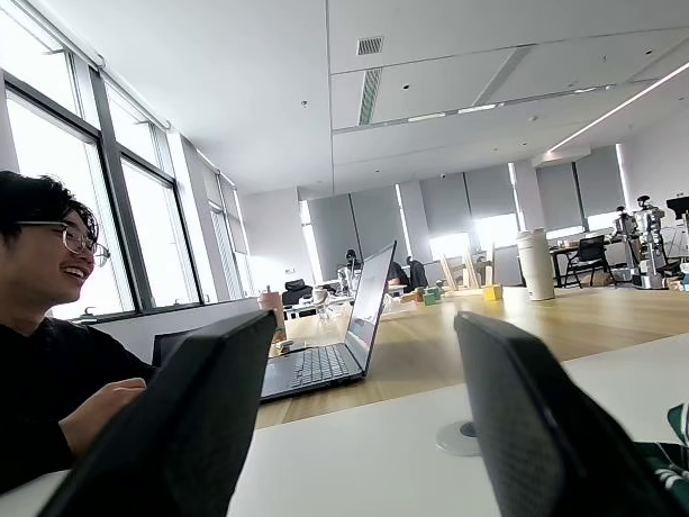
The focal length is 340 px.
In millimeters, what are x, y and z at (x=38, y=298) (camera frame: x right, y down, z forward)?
(-531, 70, 601)

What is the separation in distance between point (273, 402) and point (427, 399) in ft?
0.782

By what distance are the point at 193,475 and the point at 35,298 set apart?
744 millimetres

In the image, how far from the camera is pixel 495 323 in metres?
0.077

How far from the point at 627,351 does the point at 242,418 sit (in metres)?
0.493

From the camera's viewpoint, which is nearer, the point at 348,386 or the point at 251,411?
the point at 251,411

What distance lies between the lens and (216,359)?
65mm

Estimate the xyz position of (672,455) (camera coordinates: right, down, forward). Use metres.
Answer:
(0.205, 0.123, 0.194)

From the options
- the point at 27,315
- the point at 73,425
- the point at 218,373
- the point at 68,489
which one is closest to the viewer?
the point at 68,489

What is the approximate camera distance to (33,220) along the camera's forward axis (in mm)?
590

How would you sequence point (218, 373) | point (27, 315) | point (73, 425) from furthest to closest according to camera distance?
1. point (27, 315)
2. point (73, 425)
3. point (218, 373)

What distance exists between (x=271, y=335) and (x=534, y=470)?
0.071 metres

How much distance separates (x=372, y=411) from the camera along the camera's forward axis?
0.349 metres

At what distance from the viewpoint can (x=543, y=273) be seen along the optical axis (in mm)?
936

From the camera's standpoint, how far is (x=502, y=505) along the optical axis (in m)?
0.066

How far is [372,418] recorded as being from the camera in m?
0.333

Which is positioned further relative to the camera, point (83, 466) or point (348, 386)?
point (348, 386)

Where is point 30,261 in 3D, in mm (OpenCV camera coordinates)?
(-523, 6, 582)

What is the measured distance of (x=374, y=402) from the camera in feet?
1.212

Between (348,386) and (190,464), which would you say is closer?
(190,464)

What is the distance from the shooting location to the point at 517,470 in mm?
59

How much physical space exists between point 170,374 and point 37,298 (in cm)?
73.7

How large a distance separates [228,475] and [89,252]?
737 mm
